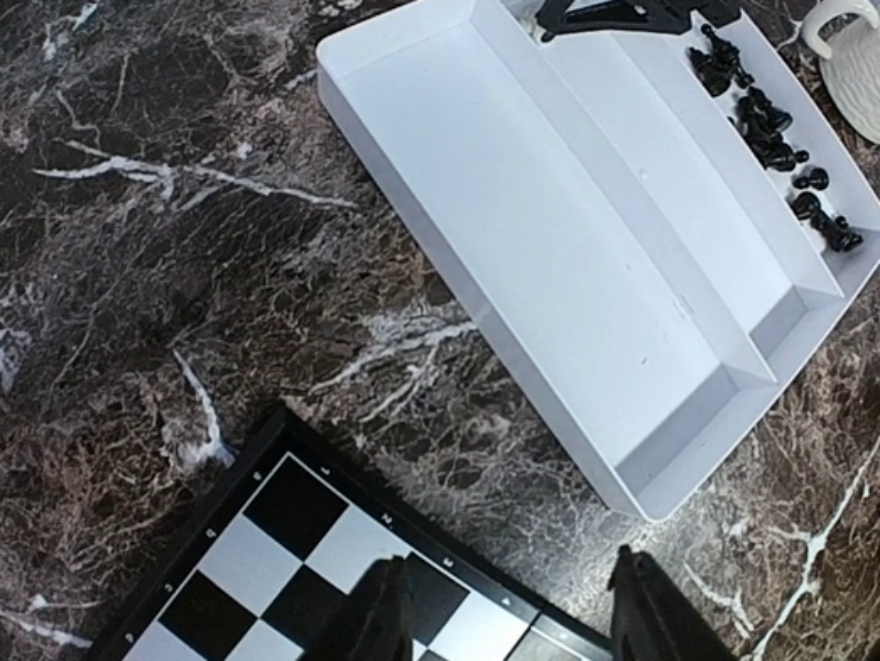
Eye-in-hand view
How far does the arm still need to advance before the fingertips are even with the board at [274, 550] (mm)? 77
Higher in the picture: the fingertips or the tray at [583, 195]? the tray at [583, 195]
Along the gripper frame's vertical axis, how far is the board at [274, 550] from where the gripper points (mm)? down by 95
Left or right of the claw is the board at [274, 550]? left
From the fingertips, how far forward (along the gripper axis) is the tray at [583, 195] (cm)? 22.8
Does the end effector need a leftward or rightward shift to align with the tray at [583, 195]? right
